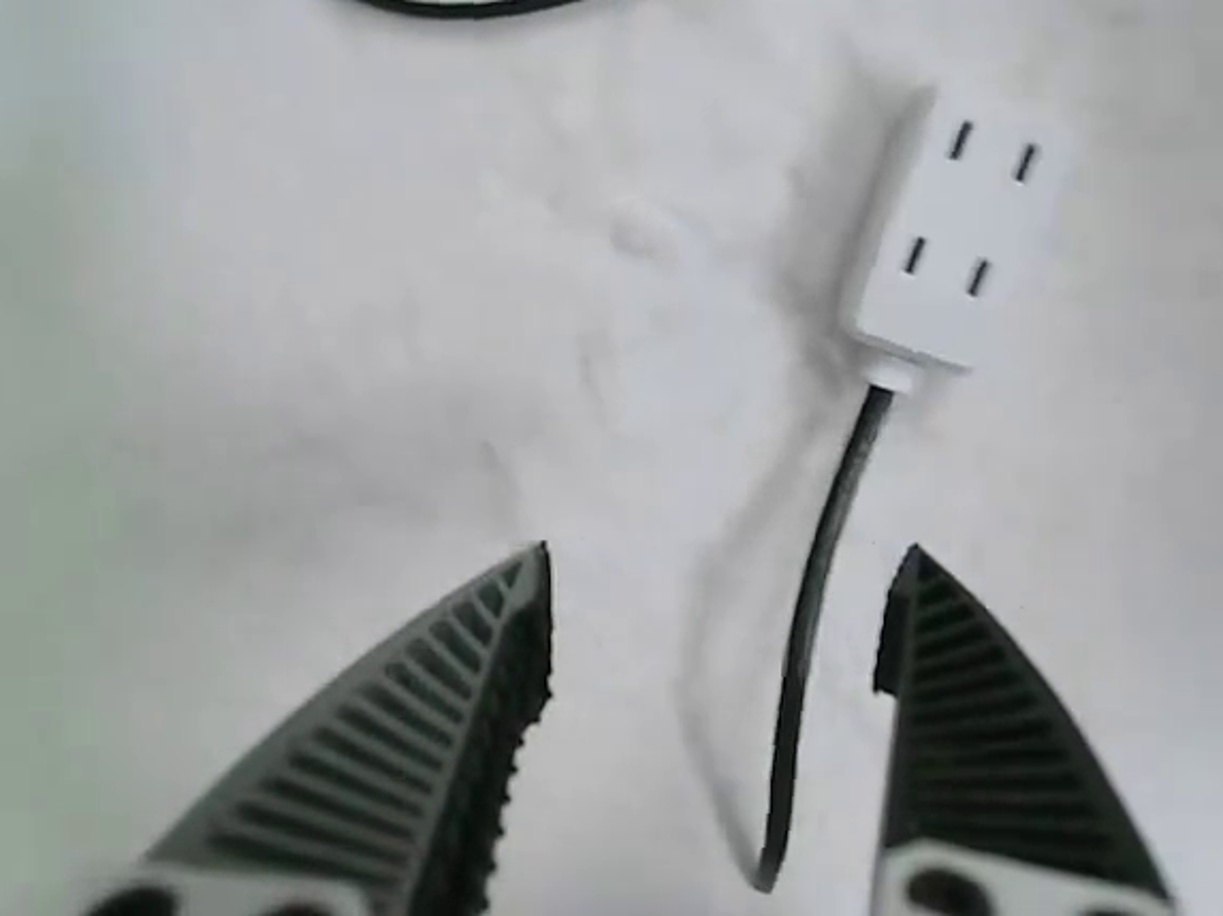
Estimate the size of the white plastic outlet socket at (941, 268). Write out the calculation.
Real span ≈ 5.5 cm
Edges: (908, 365), (998, 105)
Span in the image = √((998 − 908)² + (365 − 105)²) = 275 px
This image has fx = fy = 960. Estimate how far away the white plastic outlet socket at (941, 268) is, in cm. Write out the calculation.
Depth = focal length × real span ÷ span in the image = 960 × 5.5 ÷ 275 = 19.2 cm
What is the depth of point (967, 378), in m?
0.204
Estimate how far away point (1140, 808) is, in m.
0.214
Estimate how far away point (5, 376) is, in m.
0.232
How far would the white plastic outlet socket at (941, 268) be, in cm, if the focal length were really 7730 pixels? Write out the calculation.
Depth = focal length × real span ÷ span in the image = 7730 × 5.5 ÷ 275 = 154.6 cm
